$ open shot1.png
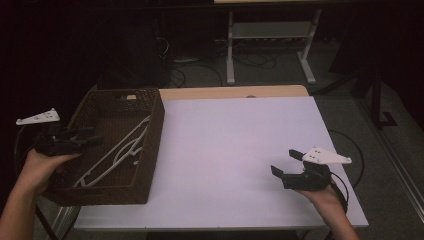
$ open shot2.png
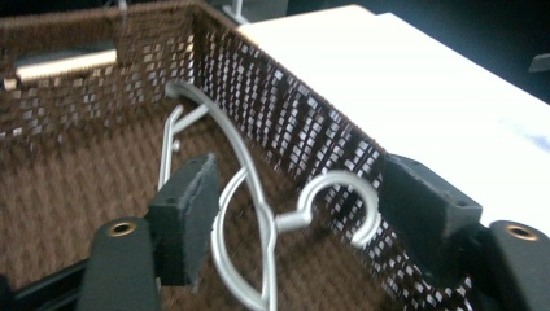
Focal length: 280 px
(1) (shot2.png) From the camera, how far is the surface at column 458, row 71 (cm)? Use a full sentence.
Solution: The distance between the lens and the surface at column 458, row 71 is 60.2 cm.
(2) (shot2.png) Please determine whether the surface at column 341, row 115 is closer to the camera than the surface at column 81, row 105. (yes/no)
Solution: yes
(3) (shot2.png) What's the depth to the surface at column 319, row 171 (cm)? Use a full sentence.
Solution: The distance between the lens and the surface at column 319, row 171 is 26.9 cm.
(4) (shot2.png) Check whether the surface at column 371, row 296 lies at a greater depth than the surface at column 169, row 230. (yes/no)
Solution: yes
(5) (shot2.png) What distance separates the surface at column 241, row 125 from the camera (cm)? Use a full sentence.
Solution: In camera coordinates, the surface at column 241, row 125 has a depth of 33.5 cm.
